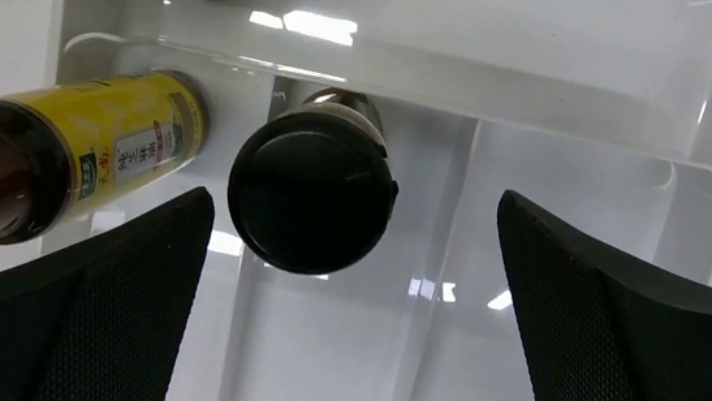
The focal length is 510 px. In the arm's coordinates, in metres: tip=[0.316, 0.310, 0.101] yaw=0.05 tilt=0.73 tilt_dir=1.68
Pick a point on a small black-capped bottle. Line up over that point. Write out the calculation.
Small black-capped bottle: at (313, 192)
Spot straight below the gripper: (353, 201)
Gap right in the image ≈ -0.007 m
Gap up in the image ≈ 0.009 m
Image right, in the arm's axes = (cos(yaw), sin(yaw)) = (cos(0.05), sin(0.05)) = (0.999, 0.050)
Image up, in the arm's axes = (-sin(yaw), cos(yaw)) = (-0.050, 0.999)
Move = gap right · image right + gap up · image up = -0.007 · (0.999, 0.050) + 0.009 · (-0.050, 0.999) = (-0.007, 0.009) m
New position = tip + move = (0.316, 0.310) + (-0.007, 0.009) = (0.309, 0.319) m
Distance to move = √((-0.007)² + 0.009²) = 0.011 m
Lined up before moving (within 0.02 m)? 0.011 < 0.02, so yes
